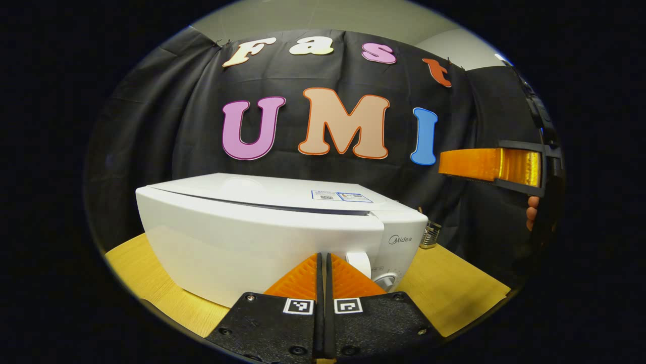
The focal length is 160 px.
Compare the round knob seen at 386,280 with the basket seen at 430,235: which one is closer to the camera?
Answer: Looks like the round knob.
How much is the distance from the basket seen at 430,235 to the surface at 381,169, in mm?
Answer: That's roughly 351 millimeters.
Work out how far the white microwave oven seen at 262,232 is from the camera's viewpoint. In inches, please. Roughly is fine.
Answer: Depth: 6 inches.
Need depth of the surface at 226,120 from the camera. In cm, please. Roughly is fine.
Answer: Its depth is about 57 centimeters.
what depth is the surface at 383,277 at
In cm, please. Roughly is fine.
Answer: Estimated at 16 centimeters.
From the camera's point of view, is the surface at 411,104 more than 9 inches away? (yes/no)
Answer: Yes
